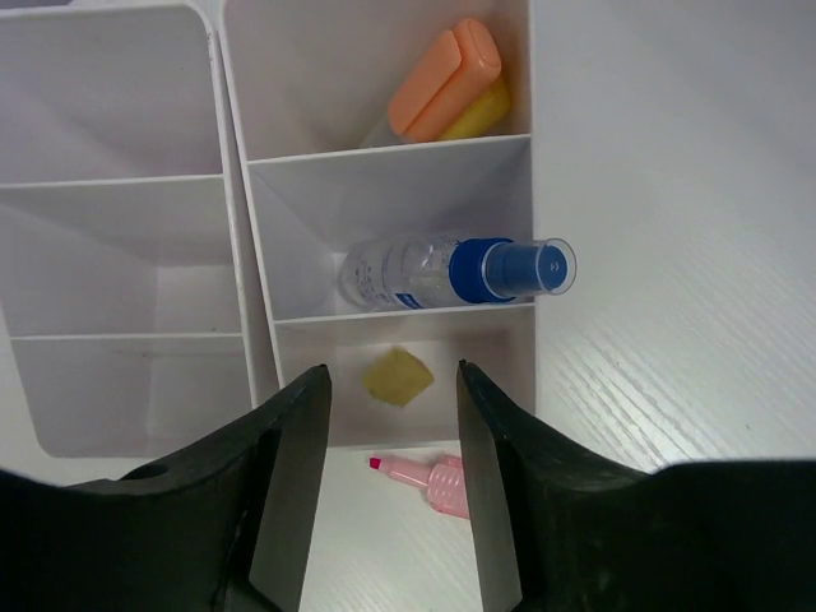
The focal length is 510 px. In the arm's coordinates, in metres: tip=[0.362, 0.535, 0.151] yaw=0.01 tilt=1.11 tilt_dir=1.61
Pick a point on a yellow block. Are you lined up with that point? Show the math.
Yellow block: pixel (398, 376)
Going straight down, the gripper lands at: (415, 397)
Offset right in the picture ≈ -0.009 m
Offset up in the picture ≈ 0.010 m
Picture right, in the arm's axes = (cos(yaw), sin(yaw)) = (cos(0.01), sin(0.01)) = (1.000, 0.010)
Picture up, in the arm's axes = (-sin(yaw), cos(yaw)) = (-0.010, 1.000)
Move = offset right · picture right + offset up · picture up = -0.009 · (1.000, 0.010) + 0.010 · (-0.010, 1.000) = (-0.009, 0.010) m
New position = tip + move = (0.362, 0.535) + (-0.009, 0.010) = (0.353, 0.545) m
Length of the move = √((-0.009)² + 0.010²) = 0.013 m
Lined up (within 0.02 m)? 0.013 < 0.02, so yes
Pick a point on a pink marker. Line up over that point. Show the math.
Pink marker: pixel (440, 481)
Going straight down, the gripper lands at: (415, 397)
Offset right in the picture ≈ 0.012 m
Offset up in the picture ≈ -0.040 m
Picture right, in the arm's axes = (cos(yaw), sin(yaw)) = (cos(0.01), sin(0.01)) = (1.000, 0.010)
Picture up, in the arm's axes = (-sin(yaw), cos(yaw)) = (-0.010, 1.000)
Move = offset right · picture right + offset up · picture up = 0.012 · (1.000, 0.010) + (-0.040) · (-0.010, 1.000) = (0.012, -0.040) m
New position = tip + move = (0.362, 0.535) + (0.012, -0.040) = (0.374, 0.495) m
Length of the move = √(0.012² + (-0.040)²) = 0.042 m
Lined up before moving (within 0.02 m)? 0.042 ≥ 0.02, so no
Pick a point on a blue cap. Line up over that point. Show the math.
Blue cap: pixel (466, 274)
Going straight down, the gripper lands at: (415, 397)
Offset right in the picture ≈ 0.022 m
Offset up in the picture ≈ 0.034 m
Picture right, in the arm's axes = (cos(yaw), sin(yaw)) = (cos(0.01), sin(0.01)) = (1.000, 0.010)
Picture up, in the arm's axes = (-sin(yaw), cos(yaw)) = (-0.010, 1.000)
Move = offset right · picture right + offset up · picture up = 0.022 · (1.000, 0.010) + 0.034 · (-0.010, 1.000) = (0.022, 0.034) m
New position = tip + move = (0.362, 0.535) + (0.022, 0.034) = (0.384, 0.569) m
Length of the move = √(0.022² + 0.034²) = 0.040 m
Lined up before moving (within 0.02 m)? 0.040 ≥ 0.02, so no
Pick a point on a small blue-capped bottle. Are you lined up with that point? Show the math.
Small blue-capped bottle: pixel (409, 270)
Going straight down, the gripper lands at: (415, 397)
Offset right in the picture ≈ 0.002 m
Offset up in the picture ≈ 0.043 m
Picture right, in the arm's axes = (cos(yaw), sin(yaw)) = (cos(0.01), sin(0.01)) = (1.000, 0.010)
Picture up, in the arm's axes = (-sin(yaw), cos(yaw)) = (-0.010, 1.000)
Move = offset right · picture right + offset up · picture up = 0.002 · (1.000, 0.010) + 0.043 · (-0.010, 1.000) = (0.002, 0.043) m
New position = tip + move = (0.362, 0.535) + (0.002, 0.043) = (0.364, 0.578) m
Length of the move = √(0.002² + 0.043²) = 0.043 m
Lined up (within 0.02 m)? 0.043 ≥ 0.02, so no
